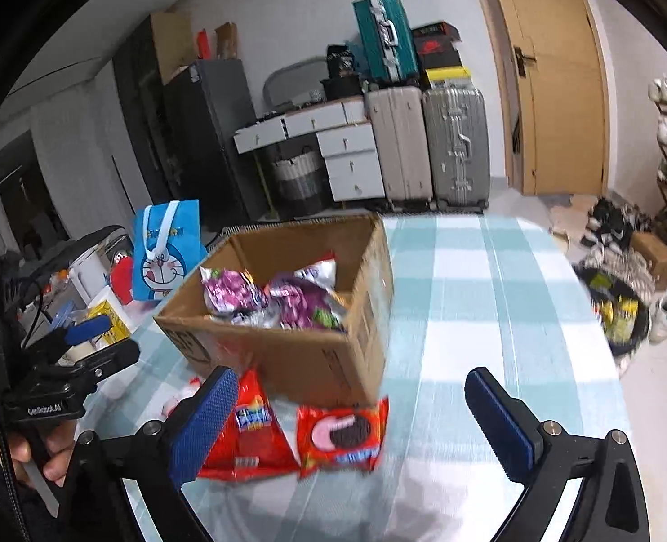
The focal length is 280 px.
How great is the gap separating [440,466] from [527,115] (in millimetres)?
2197

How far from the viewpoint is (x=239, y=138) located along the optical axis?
1.843 m

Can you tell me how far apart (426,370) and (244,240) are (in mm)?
281

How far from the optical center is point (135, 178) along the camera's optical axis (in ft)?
8.010

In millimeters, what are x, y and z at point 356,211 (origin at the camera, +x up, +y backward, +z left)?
(440, -1988, -166)

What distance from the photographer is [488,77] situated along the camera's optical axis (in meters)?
1.419

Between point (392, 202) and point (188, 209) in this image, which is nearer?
point (188, 209)

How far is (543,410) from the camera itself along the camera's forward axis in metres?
0.168

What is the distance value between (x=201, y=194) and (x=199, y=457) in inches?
100.86

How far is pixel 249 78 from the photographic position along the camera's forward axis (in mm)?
1943

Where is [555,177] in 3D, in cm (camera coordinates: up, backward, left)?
(77.7, -153.5, -169.3)

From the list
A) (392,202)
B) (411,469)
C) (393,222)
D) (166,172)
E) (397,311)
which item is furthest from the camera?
(166,172)

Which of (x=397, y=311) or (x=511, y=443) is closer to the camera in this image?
(x=511, y=443)

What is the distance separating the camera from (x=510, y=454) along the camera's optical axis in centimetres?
5.7

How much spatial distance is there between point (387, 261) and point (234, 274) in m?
0.169

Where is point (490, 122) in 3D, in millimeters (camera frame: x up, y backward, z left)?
(1163, -1620, -1152)

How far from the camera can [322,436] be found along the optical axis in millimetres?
189

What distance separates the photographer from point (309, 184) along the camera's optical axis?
1.973 meters

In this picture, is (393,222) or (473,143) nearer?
(393,222)

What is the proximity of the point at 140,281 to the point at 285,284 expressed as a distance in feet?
2.117

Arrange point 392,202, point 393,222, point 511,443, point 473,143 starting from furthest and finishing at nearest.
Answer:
point 392,202
point 473,143
point 393,222
point 511,443

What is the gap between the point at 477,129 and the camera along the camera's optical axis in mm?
1328

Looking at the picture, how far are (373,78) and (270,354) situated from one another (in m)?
1.773
